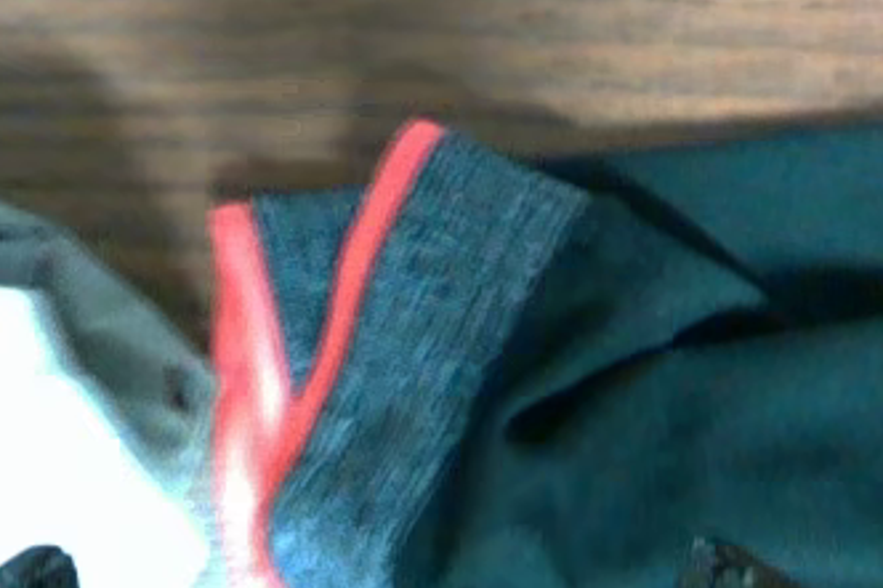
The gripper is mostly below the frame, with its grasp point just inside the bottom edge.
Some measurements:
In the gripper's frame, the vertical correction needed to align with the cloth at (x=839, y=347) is 0.026 meters down.
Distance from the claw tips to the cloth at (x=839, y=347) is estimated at 0.143 meters.
